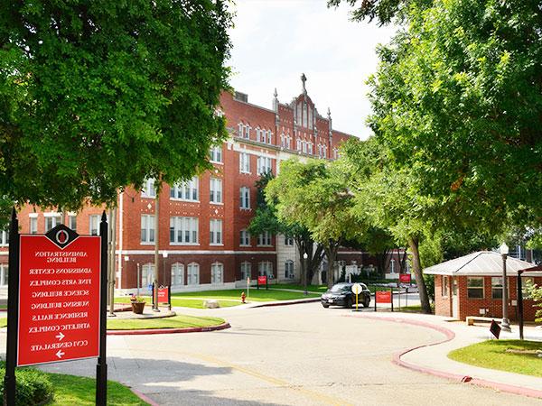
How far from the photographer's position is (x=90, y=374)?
523 inches

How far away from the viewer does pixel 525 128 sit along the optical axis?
44.3 ft

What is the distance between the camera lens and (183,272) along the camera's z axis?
5156 centimetres

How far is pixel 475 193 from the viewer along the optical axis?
14.6 m

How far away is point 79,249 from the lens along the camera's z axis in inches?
330

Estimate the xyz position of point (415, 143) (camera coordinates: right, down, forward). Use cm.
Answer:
(351, -144, 1452)

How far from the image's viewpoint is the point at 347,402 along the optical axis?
10516mm

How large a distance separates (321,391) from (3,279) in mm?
47066

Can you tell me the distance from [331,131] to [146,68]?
6856 centimetres

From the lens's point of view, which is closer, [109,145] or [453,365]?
[109,145]

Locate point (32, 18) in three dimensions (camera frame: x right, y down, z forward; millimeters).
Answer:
(-2902, -2244, 7242)

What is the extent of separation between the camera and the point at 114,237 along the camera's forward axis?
26.6m

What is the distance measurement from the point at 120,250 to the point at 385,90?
34.3 meters

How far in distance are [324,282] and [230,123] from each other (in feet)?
81.4

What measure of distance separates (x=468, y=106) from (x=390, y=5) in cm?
688

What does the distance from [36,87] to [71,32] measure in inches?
37.9

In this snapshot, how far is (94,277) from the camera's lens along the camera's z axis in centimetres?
853

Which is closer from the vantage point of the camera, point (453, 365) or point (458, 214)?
point (453, 365)

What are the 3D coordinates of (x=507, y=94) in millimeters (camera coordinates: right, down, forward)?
(5117, -2358, 12914)

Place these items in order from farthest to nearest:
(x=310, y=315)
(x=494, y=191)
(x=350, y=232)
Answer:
(x=350, y=232)
(x=310, y=315)
(x=494, y=191)

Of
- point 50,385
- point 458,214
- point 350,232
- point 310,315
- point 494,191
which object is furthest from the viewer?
point 350,232

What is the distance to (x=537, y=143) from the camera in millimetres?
13016

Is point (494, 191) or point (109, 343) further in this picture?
point (109, 343)
